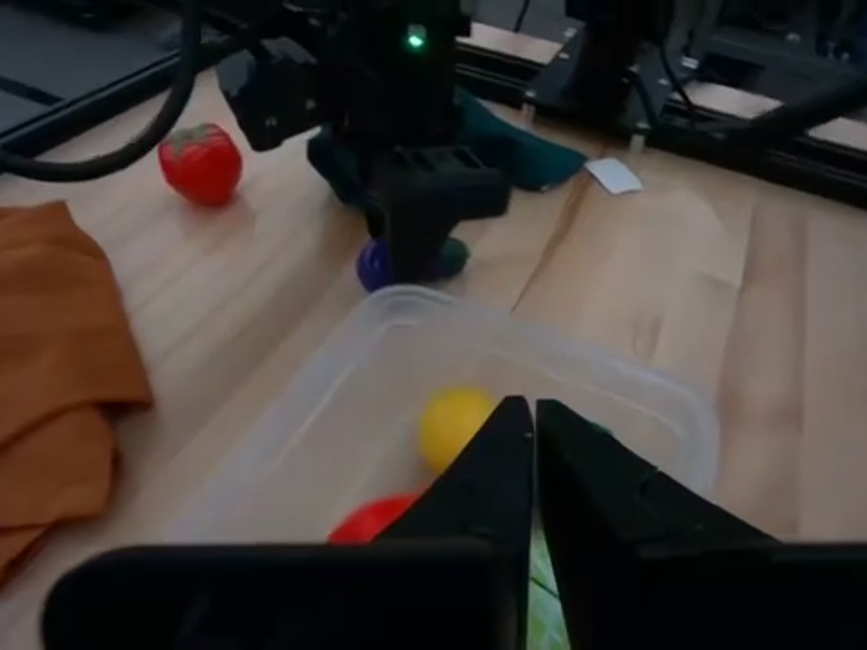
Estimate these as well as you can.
Ignore everything else; how wide is the red strawberry, in cm? 5.3
I'd like the distance from the camera to the purple eggplant. Measure in cm. 36.3
